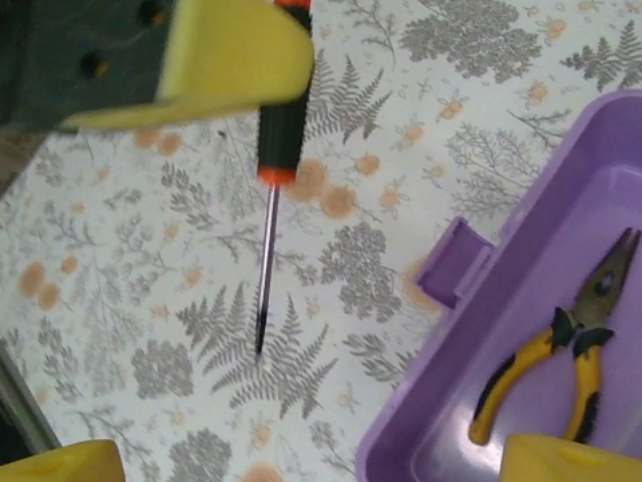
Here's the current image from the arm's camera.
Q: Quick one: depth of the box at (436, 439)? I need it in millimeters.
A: Approx. 326 mm
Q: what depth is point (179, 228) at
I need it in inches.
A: Approx. 19.4 in
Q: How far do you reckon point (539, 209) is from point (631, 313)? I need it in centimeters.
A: Approx. 8.7 cm
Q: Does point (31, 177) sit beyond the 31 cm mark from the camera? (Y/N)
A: Y
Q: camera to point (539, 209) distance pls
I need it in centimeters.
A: Approx. 30.2 cm
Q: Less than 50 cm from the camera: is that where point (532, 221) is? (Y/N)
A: Y
